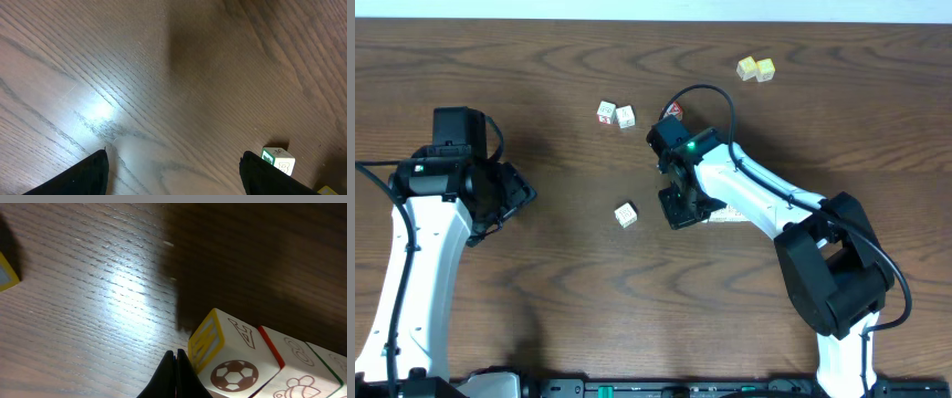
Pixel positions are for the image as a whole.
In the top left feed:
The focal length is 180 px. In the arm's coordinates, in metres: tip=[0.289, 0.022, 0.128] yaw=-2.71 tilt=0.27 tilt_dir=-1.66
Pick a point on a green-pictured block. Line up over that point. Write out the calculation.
Green-pictured block: pixel (279, 160)
Spot straight below the gripper: (159, 99)
Gap right in the picture ~ 0.159 m
Gap up in the picture ~ -0.081 m
Picture right, in the arm's axes = (cos(yaw), sin(yaw)) = (cos(-2.71), sin(-2.71)) = (-0.908, -0.418)
Picture up, in the arm's axes = (-sin(yaw), cos(yaw)) = (0.418, -0.908)
Move = gap right * picture right + gap up * picture up = 0.159 * (-0.908, -0.418) + (-0.081) * (0.418, -0.908) = (-0.178, 0.007) m
Target = tip + move = (0.289, 0.022) + (-0.178, 0.007) = (0.111, 0.029) m
Length of the move = sqrt((-0.178)**2 + 0.007**2) = 0.178 m
Lined up to begin with (within 0.02 m)? 0.178 >= 0.02, so no
